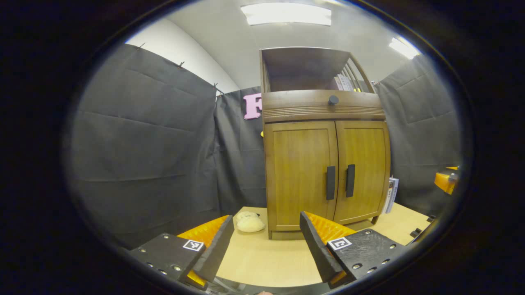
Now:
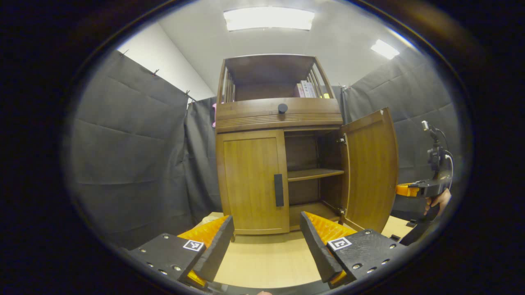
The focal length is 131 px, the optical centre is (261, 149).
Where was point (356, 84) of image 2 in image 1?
[385, 80]
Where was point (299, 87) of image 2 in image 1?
[336, 80]
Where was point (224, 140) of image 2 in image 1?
[273, 130]
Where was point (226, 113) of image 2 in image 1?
[274, 102]
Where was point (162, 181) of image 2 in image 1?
[192, 174]
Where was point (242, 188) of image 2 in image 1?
[292, 181]
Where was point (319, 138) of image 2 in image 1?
hidden
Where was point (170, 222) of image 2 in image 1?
[198, 217]
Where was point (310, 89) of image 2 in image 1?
[347, 83]
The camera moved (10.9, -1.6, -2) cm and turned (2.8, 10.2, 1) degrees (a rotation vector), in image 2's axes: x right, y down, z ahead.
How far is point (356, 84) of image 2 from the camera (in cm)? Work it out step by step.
In image 1: (385, 80)
Lens distortion: too large to triangulate
Estimated depth ≈ 103.5 cm
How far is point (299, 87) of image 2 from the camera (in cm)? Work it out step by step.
In image 1: (336, 80)
Lens distortion: too large to triangulate
Estimated depth ≈ 77.7 cm
